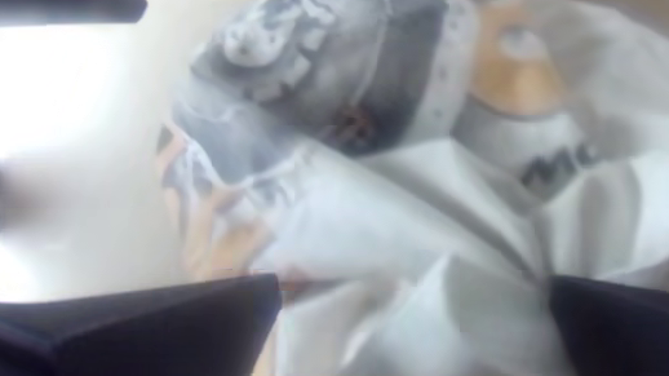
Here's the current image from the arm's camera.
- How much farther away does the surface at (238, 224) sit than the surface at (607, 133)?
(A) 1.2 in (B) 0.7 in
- (A)
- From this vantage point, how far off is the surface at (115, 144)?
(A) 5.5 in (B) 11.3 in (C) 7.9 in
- (B)
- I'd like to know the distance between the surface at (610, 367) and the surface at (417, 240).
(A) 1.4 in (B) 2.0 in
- (B)
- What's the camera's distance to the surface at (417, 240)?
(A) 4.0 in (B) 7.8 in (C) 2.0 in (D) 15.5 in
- (A)
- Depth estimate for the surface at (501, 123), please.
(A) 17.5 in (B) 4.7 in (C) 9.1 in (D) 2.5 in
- (B)
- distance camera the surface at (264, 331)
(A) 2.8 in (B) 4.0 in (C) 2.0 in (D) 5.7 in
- (B)
